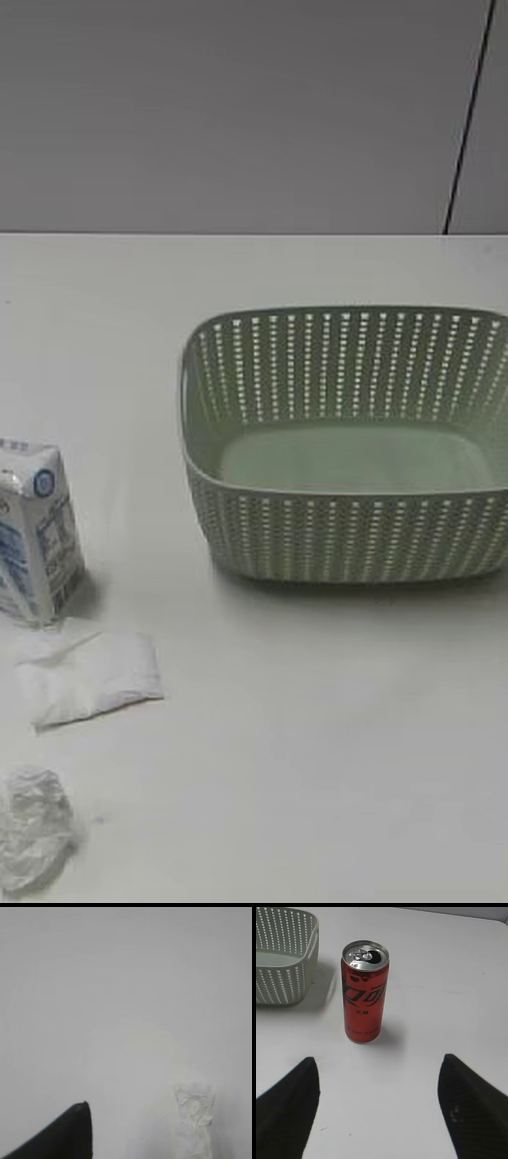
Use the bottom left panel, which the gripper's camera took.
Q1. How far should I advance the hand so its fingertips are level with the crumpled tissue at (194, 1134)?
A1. It's 18.2 cm.

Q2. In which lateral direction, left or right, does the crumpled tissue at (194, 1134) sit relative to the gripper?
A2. I'd say right.

